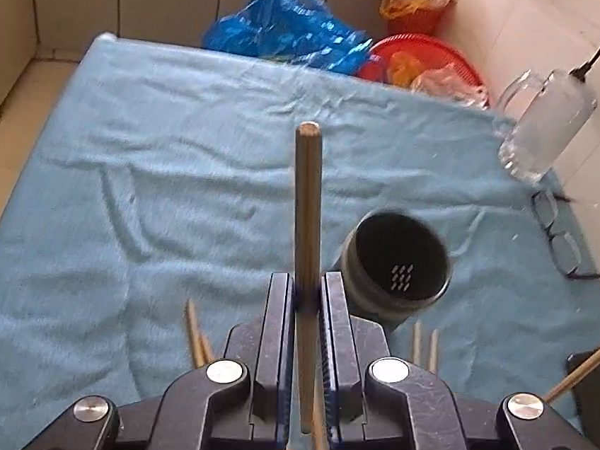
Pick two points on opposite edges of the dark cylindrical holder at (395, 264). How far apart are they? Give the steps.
True size ≈ 7.8 cm
Edges: (360, 221), (418, 312)
Apparent size = sqrt((418 - 360)^2 + (312 - 221)^2) = 108 px
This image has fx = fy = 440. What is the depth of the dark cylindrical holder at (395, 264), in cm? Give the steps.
Depth = focal length * true size / apparent size = 440 * 7.8 / 108 = 31.8 cm
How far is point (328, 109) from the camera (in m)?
0.553
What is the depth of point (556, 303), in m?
0.436
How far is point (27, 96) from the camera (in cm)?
135.4
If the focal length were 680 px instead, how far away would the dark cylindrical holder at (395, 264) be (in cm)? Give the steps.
Depth = focal length * true size / apparent size = 680 * 7.8 / 108 = 49.1 cm
